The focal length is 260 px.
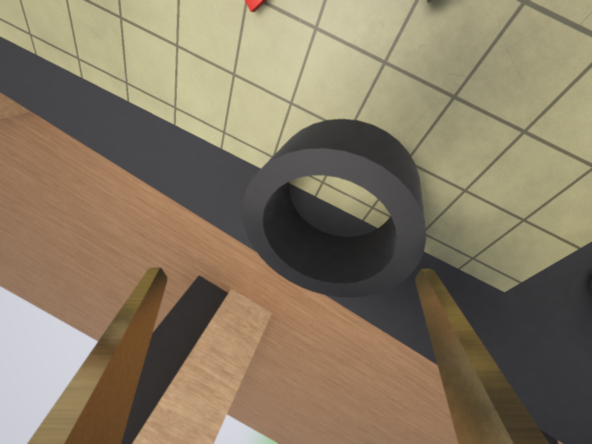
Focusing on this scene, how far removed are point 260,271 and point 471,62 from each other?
1446 millimetres

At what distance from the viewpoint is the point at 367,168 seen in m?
0.12

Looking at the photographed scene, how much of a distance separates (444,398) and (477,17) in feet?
7.10

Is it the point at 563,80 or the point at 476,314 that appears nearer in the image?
the point at 563,80

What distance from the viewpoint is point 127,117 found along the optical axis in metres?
0.20

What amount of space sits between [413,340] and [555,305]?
114 mm

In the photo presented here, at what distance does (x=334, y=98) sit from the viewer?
14.8 cm

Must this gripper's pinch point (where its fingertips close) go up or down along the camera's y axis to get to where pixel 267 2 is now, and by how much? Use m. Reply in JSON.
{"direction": "up", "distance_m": 0.132}

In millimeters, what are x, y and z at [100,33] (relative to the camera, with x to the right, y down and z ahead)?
(-126, -122, 168)

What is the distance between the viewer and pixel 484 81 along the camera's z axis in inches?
4.85

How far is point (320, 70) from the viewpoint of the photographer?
142 mm

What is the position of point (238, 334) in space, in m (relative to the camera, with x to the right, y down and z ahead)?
(-0.335, 0.658, 1.524)

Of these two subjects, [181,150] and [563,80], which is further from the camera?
[181,150]

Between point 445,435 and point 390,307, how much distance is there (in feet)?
8.34

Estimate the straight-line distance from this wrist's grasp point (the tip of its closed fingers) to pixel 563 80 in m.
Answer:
0.15

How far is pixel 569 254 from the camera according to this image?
0.16 meters

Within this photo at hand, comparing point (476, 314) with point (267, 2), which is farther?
point (476, 314)

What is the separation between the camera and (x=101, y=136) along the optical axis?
223 millimetres

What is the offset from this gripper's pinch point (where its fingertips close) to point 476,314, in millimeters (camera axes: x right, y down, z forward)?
(147, 54, 103)

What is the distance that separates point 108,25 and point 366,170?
0.19m

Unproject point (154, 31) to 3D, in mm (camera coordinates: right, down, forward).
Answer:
(-86, -115, 157)

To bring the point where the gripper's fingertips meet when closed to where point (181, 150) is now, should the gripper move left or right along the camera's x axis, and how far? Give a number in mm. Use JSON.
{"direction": "left", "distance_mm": 89}

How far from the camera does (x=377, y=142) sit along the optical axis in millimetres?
132

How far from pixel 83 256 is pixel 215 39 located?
2591 mm

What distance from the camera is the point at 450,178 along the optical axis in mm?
154
